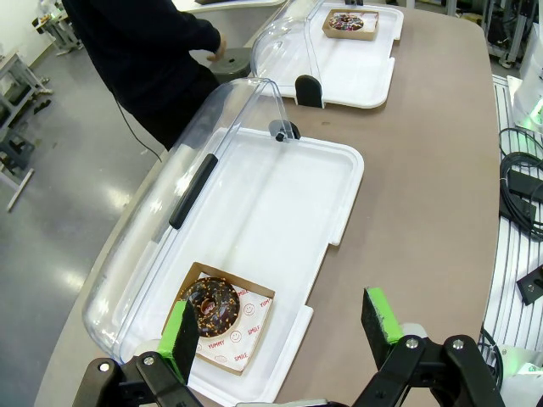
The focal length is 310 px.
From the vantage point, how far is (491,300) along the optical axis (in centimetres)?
48.5

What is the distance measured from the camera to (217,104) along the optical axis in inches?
16.30

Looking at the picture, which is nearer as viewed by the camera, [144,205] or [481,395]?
[481,395]

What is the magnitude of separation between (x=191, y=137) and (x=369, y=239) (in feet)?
0.989

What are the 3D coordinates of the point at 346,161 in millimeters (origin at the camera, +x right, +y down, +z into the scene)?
(130, -79, 515)

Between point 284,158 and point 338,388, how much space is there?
395 millimetres

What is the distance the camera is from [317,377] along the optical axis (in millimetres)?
377

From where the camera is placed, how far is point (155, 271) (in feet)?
1.054

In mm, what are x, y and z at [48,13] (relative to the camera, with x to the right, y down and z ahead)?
(-3429, -2992, 3123)

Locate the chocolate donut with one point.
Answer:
[209,306]

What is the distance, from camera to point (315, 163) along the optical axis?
0.538m

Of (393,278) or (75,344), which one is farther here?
(75,344)

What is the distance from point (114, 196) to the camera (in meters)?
1.874

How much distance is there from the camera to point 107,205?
6.066ft

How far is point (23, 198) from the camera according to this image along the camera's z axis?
2157 millimetres

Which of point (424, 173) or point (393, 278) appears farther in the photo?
point (424, 173)

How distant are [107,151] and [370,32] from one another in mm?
2108

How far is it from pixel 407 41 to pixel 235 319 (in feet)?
2.508
